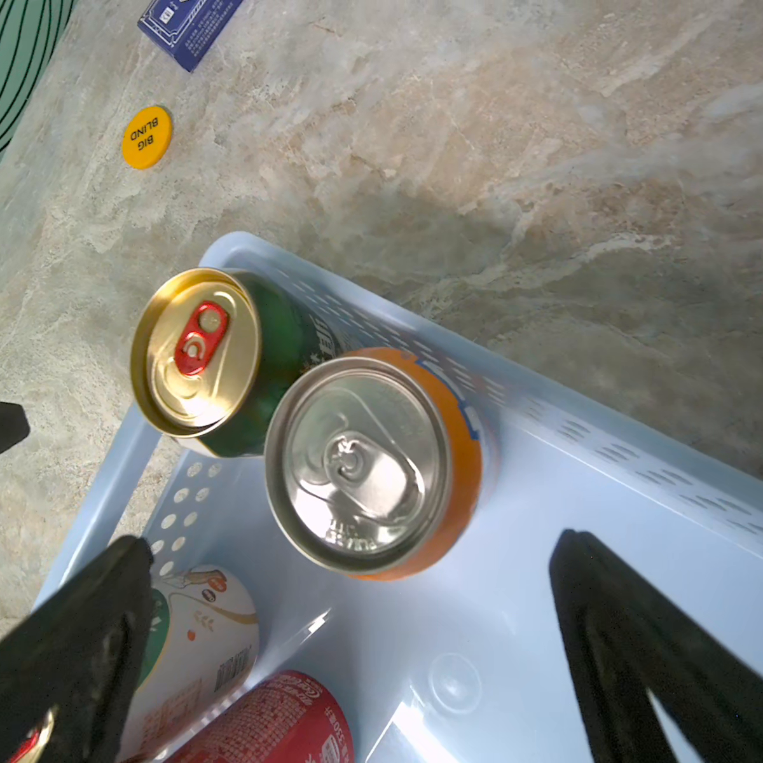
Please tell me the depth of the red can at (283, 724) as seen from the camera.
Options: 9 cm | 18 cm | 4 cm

18 cm

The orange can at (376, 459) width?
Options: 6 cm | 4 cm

6 cm

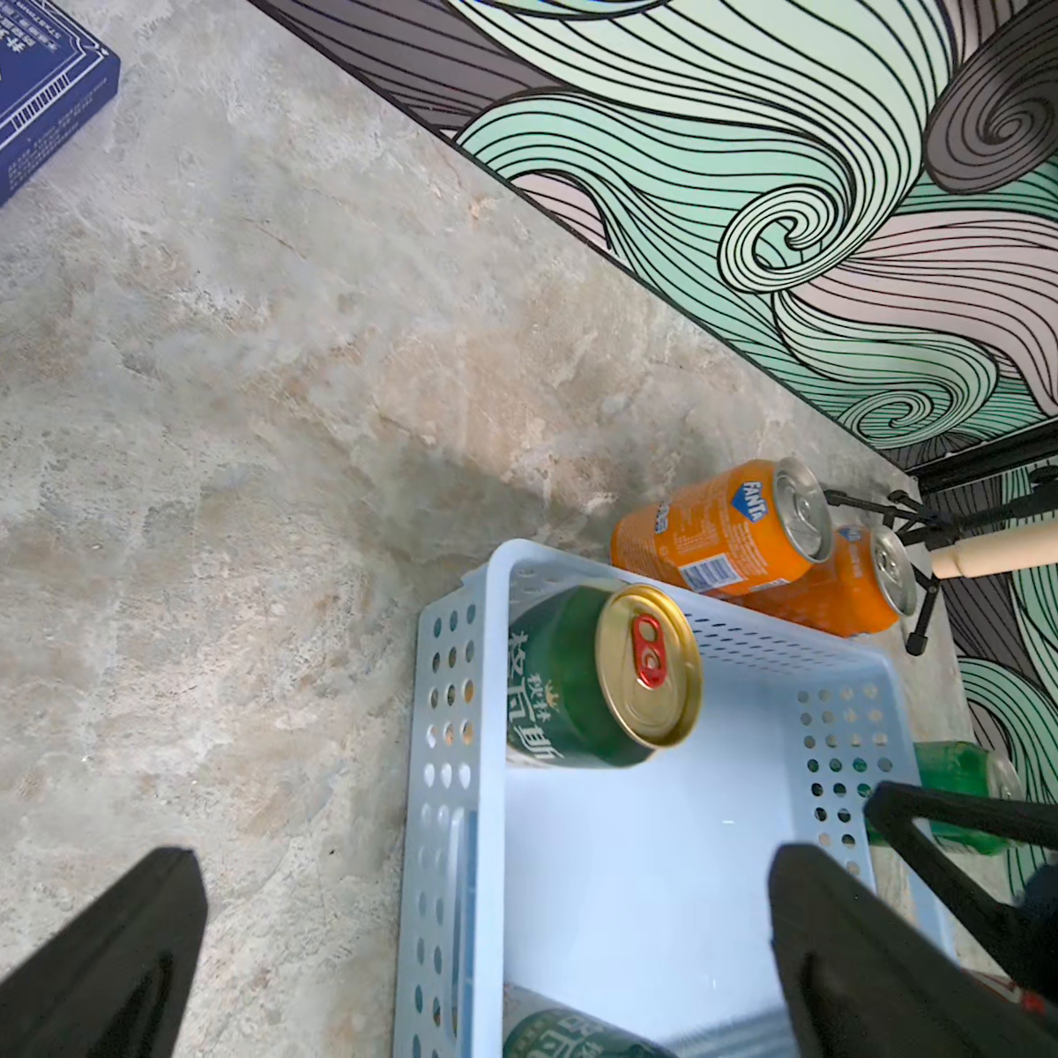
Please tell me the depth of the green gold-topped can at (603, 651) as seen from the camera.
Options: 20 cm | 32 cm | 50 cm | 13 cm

20 cm

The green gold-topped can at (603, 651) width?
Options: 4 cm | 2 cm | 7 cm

7 cm

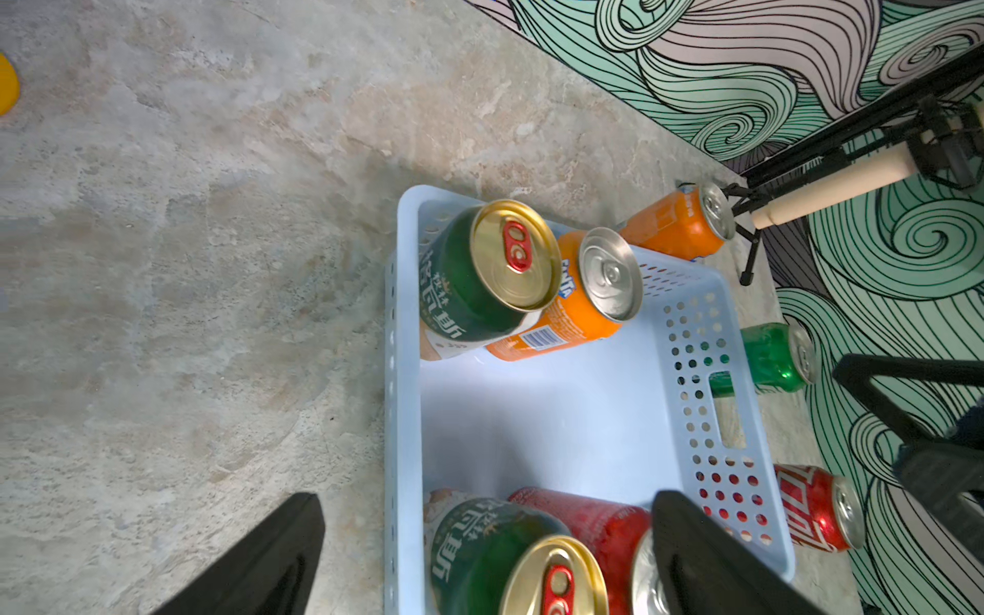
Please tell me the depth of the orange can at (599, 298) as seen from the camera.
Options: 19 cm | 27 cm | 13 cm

19 cm

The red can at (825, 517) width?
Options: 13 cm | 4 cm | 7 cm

7 cm

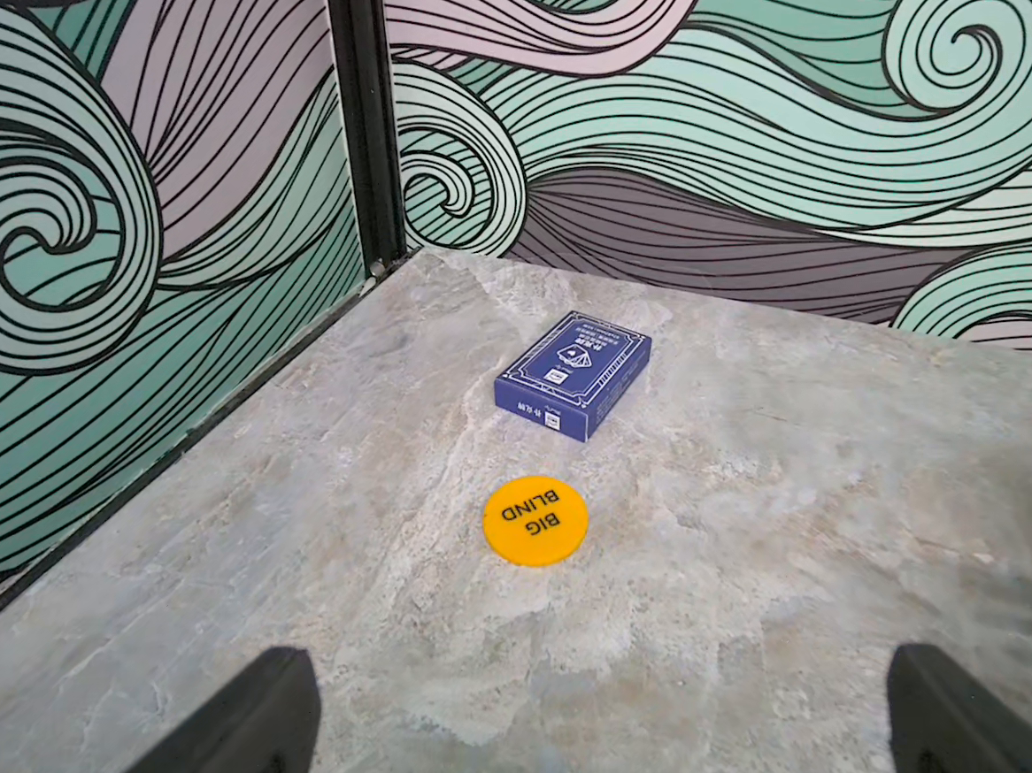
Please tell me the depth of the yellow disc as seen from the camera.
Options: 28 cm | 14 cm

28 cm

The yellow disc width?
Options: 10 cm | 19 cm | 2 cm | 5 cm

5 cm

